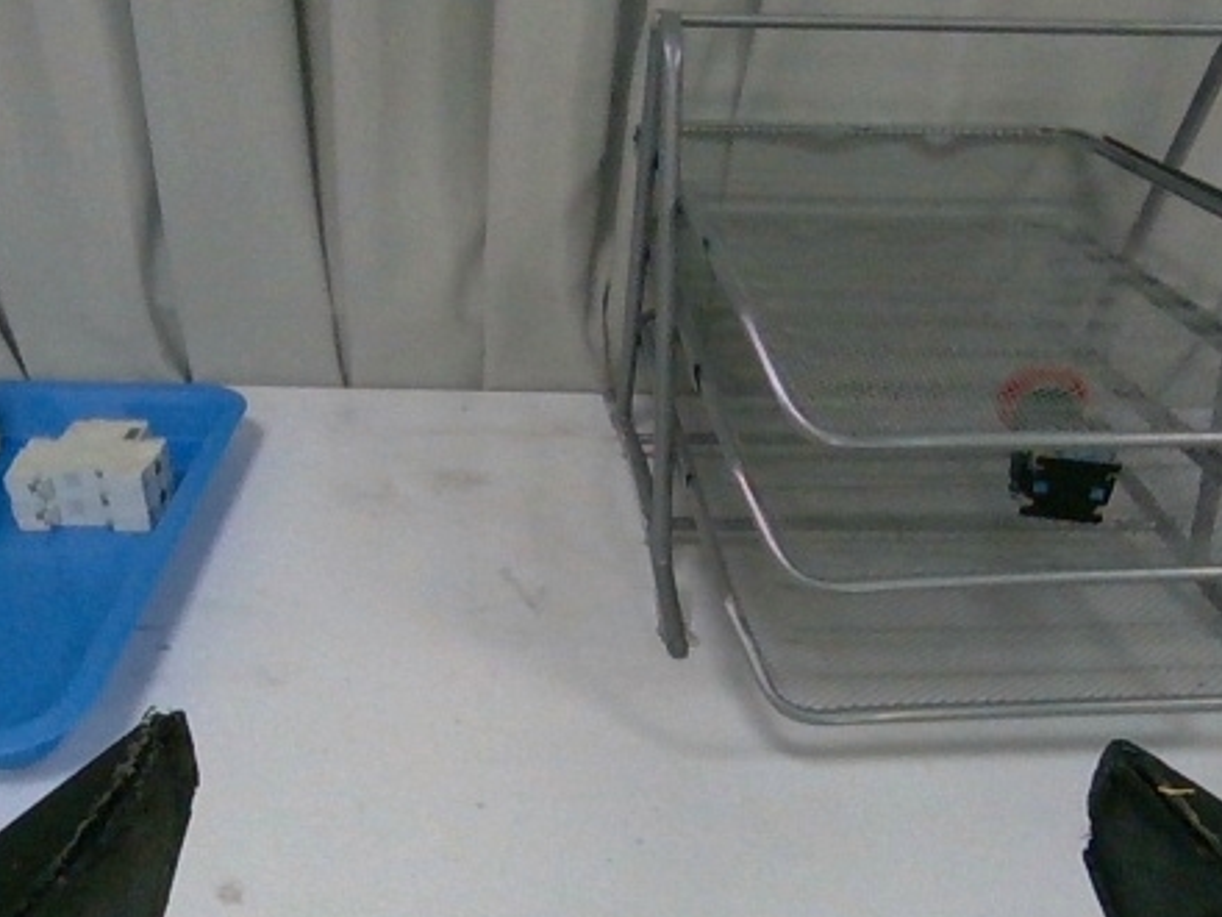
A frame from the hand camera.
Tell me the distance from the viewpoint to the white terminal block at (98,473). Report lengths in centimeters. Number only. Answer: 56.7
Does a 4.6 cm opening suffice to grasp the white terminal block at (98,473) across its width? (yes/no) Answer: no
